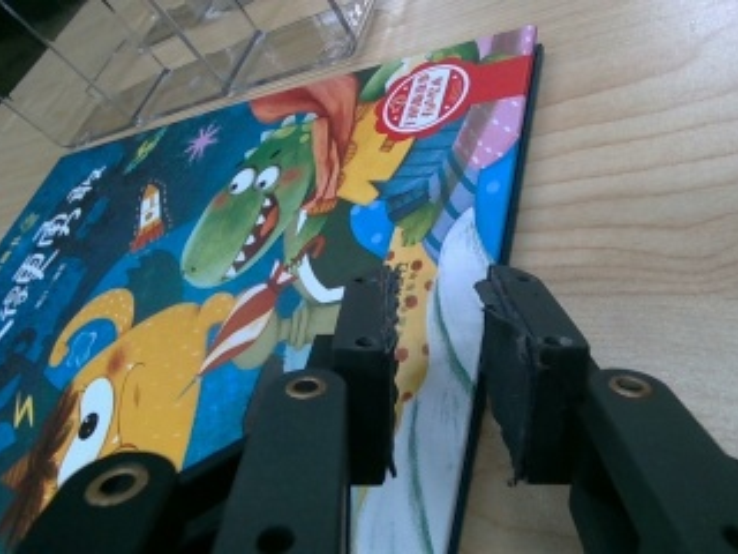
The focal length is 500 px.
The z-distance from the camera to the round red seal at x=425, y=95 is 17.0 cm.
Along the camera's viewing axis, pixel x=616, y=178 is 12.5 cm out.
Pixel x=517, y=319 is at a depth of 7.8 cm.
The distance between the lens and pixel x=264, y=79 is 25.5 cm.
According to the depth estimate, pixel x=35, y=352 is 20.3 cm from the camera.
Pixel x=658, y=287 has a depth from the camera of 10.6 cm.
